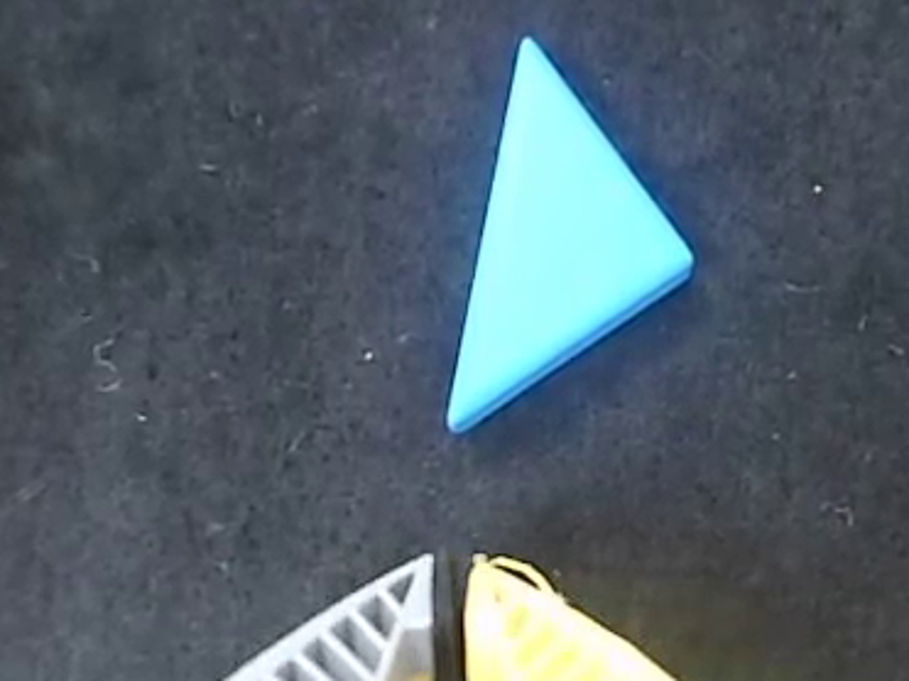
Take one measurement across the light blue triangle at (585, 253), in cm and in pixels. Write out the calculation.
True size ≈ 2.4 cm
Edges: (481, 233), (691, 274)
Size in the image = √((691 − 481)² + (274 − 233)²) = 214 px
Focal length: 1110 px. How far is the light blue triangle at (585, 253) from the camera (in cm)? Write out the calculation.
Distance = focal length × true size / size in the image = 1110 × 2.4 / 214 = 12.4 cm
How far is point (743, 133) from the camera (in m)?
0.134
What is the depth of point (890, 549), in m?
0.129
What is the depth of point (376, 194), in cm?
13.7
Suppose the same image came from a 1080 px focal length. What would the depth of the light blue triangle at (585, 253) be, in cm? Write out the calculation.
Distance = focal length × true size / size in the image = 1080 × 2.4 / 214 = 12.1 cm
